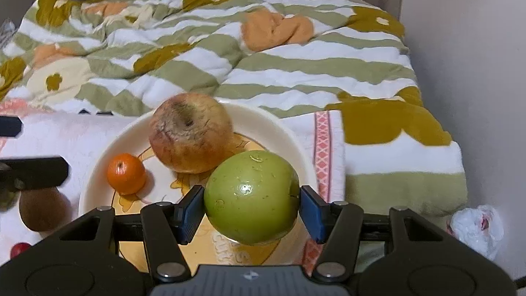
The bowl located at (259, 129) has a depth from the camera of 26 cm.
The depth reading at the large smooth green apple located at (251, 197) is 12 cm.
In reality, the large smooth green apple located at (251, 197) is 4 cm wide.
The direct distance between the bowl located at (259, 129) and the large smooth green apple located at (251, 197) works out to 15 cm.
